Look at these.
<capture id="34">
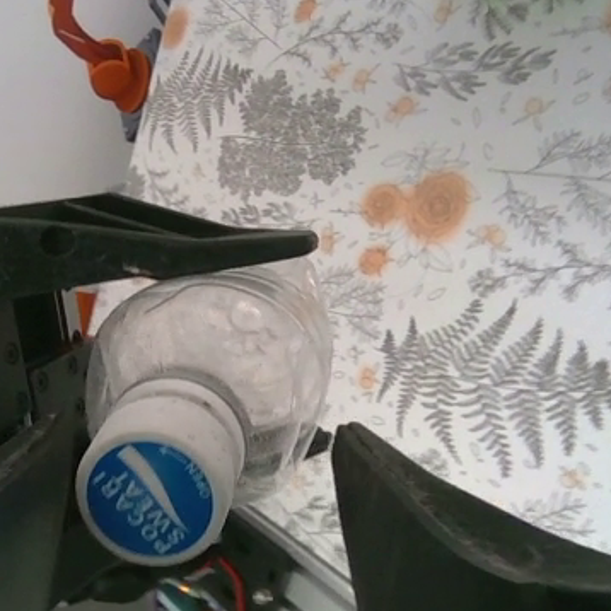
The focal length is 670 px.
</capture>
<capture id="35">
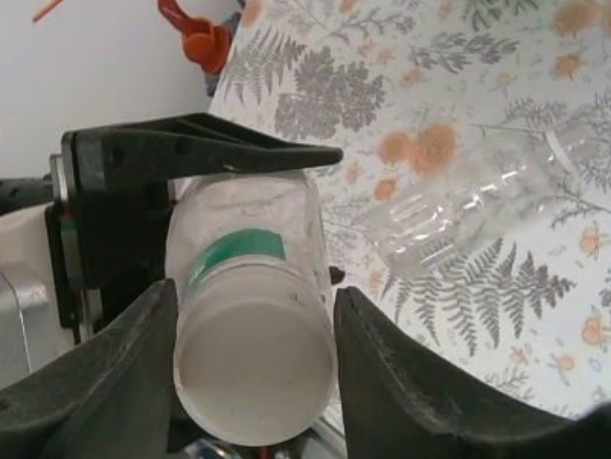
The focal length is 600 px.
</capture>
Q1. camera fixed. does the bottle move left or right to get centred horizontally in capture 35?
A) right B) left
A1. B

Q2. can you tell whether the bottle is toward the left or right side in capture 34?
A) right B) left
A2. B

